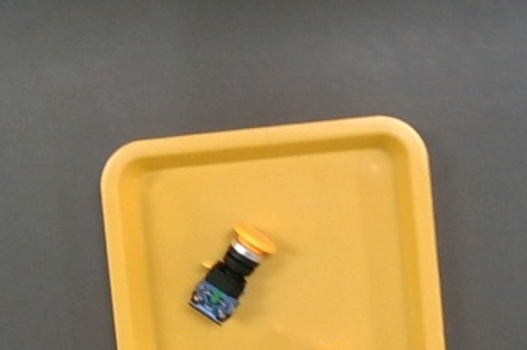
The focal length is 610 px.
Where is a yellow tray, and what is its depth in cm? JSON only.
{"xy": [338, 189], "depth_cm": 51.1}
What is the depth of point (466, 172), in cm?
50.4
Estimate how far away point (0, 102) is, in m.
0.54
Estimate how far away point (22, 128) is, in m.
0.54
